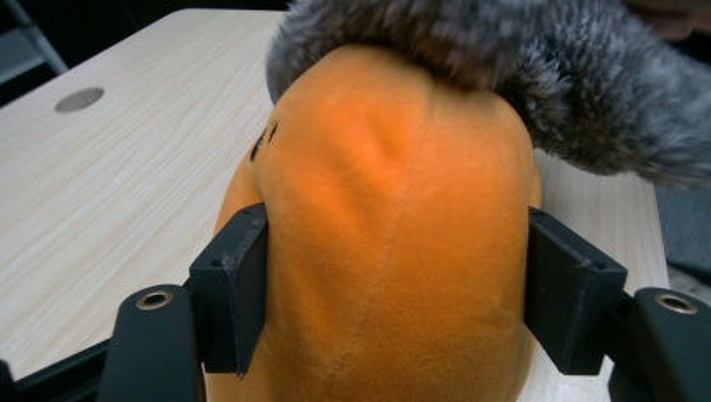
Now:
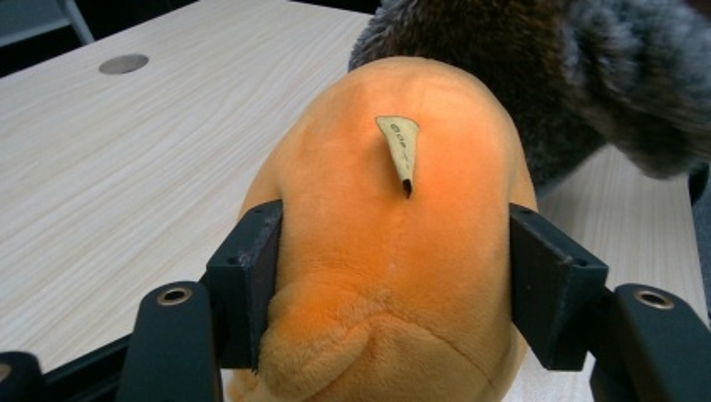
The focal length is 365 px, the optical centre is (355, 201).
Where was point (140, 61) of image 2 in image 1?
[96, 94]
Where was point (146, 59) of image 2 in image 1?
[102, 91]
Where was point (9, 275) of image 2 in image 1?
out of view
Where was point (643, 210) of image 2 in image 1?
[602, 181]
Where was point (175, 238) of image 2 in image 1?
[135, 275]
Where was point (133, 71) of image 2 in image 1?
[88, 106]
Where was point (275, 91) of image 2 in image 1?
[230, 107]
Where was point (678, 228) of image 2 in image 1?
[638, 196]
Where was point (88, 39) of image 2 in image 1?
[64, 71]
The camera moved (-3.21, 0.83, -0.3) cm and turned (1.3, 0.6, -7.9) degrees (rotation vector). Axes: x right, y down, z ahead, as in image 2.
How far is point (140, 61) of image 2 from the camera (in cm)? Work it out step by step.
In image 1: (96, 94)
Lens distortion: small
Corrected for the turn = (96, 94) rotated by (-1.3, -0.6, 7.9) degrees = (109, 67)
Shift in x = 109 − 140 = -31 px
Pixels from centre = 109 − 355 = -246 px
Depth = (focal length × move right − pixels from centre × move ahead) / shift = (365 × (-3.21) − (-246) × (-0.3)) / (-31) = (-1171.65 − 73.8) / (-31) = -1245.45 / (-31) = 40.2 cm
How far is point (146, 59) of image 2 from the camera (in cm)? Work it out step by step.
In image 1: (102, 91)
Lens distortion: small
Corrected for the turn = (102, 91) rotated by (-1.3, -0.6, 7.9) degrees = (115, 65)
Shift in x = 115 − 146 = -31 px
Pixels from centre = 115 − 355 = -240 px
Depth = (focal length × move right − pixels from centre × move ahead) / shift = (365 × (-3.21) − (-240) × (-0.3)) / (-31) = (-1171.65 − 72) / (-31) = -1243.65 / (-31) = 40.1 cm
